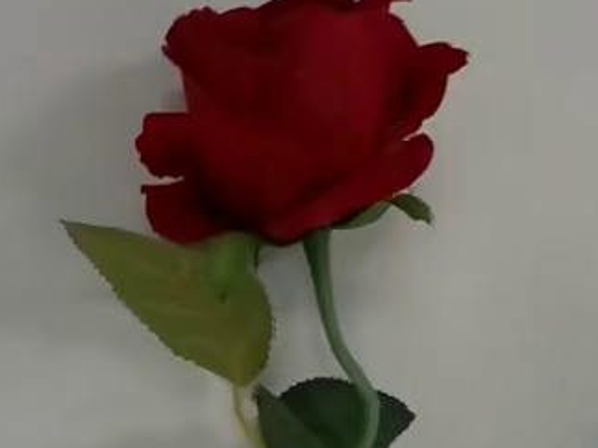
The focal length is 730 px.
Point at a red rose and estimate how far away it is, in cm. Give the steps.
Location: (287, 117)
Edges: (137, 138), (444, 94)
Size in pixels = sqrt((444 - 137)**2 + (138 - 94)**2) = 310 px
Real size ~ 7.6 cm
Depth = focal length * real size / size in pixels = 730 * 7.6 / 310 = 17.9 cm
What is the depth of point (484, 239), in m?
0.281
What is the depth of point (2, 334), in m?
0.195
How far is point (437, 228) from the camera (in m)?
0.270
